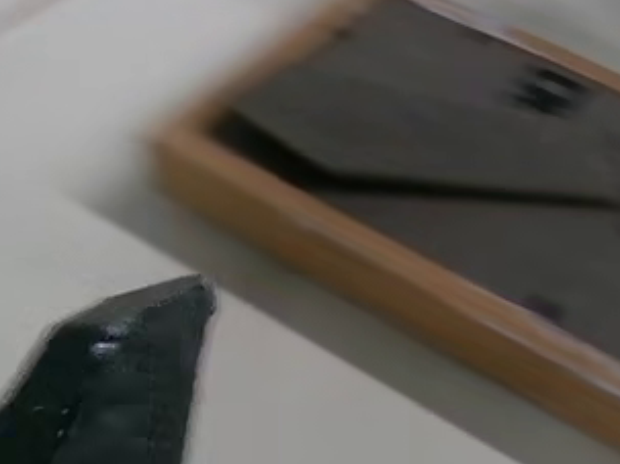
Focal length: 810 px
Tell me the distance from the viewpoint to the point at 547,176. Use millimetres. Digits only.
218
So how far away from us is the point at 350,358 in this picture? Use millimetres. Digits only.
205
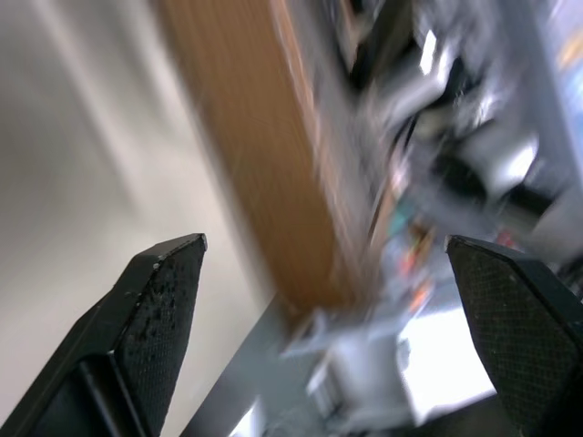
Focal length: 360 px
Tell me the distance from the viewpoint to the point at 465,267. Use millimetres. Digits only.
92
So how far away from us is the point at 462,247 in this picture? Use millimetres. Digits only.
95
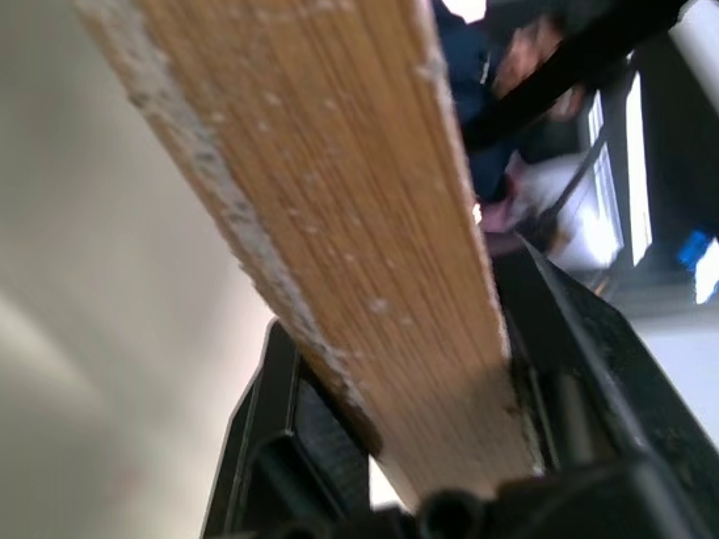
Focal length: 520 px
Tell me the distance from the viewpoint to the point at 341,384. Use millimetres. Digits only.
65
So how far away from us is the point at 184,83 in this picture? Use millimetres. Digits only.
54
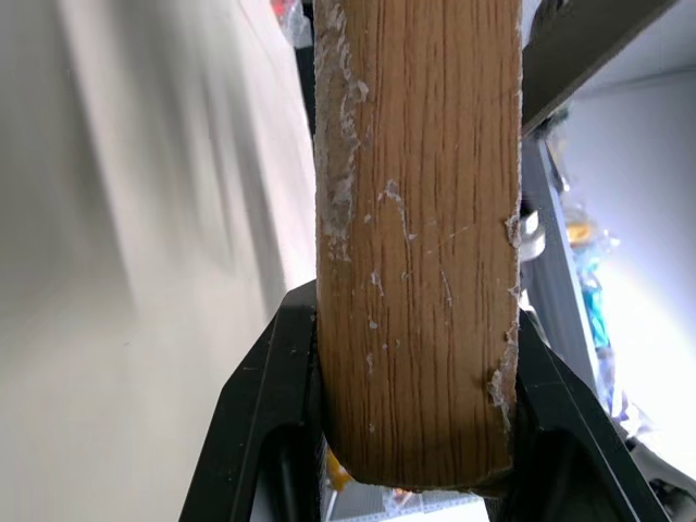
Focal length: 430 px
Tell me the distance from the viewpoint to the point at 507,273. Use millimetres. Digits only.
60
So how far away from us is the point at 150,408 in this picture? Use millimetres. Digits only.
137
